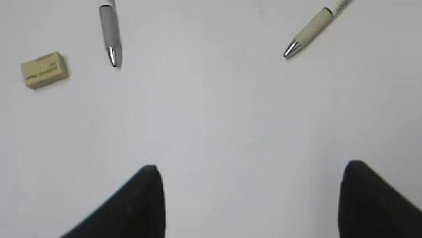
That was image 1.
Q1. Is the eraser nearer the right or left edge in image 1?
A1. left

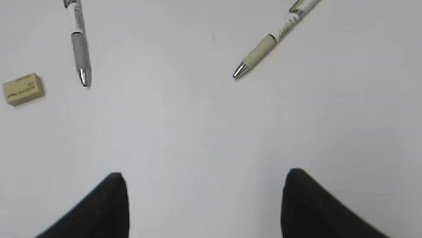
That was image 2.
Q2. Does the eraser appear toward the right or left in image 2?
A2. left

